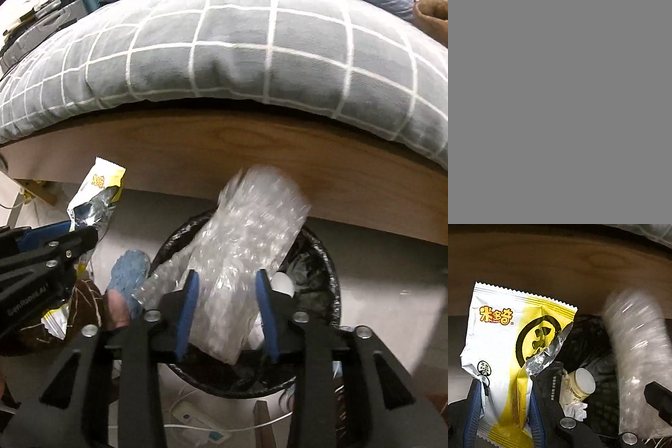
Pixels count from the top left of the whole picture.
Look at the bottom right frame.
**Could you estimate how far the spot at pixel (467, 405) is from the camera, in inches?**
3.3

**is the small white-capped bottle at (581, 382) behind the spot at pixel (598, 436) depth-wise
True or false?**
True

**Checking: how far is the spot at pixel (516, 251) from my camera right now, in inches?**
6.7

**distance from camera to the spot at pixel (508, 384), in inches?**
4.4

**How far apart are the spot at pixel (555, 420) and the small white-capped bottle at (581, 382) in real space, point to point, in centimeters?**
37.6

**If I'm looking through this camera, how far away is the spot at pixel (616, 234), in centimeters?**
17.8

